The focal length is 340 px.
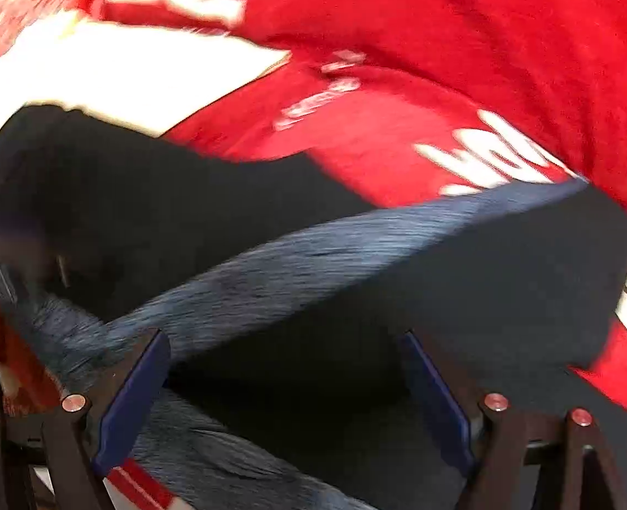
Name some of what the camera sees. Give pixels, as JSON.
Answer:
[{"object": "pants", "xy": [484, 297]}]

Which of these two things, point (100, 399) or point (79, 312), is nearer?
point (100, 399)

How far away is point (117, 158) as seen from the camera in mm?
222

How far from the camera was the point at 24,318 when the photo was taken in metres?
0.158

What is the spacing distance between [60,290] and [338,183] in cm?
19.3

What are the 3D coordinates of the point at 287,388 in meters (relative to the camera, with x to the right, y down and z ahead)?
(-0.011, 0.062, 0.149)

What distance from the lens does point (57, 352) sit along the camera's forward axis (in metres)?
0.153

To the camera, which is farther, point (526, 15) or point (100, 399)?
point (526, 15)

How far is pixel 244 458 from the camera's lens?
0.443ft

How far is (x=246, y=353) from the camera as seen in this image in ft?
0.497

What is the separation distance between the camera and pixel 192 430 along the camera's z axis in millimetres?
141

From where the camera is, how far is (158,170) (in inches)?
8.80

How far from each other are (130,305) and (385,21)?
0.439 metres

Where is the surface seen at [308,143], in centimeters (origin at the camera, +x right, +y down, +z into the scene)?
(-0.5, -11.4, 33.8)

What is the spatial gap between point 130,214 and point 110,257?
35 mm

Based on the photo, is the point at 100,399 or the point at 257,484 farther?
the point at 257,484

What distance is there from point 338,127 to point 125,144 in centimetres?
23.2

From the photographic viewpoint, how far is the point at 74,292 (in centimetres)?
16.7
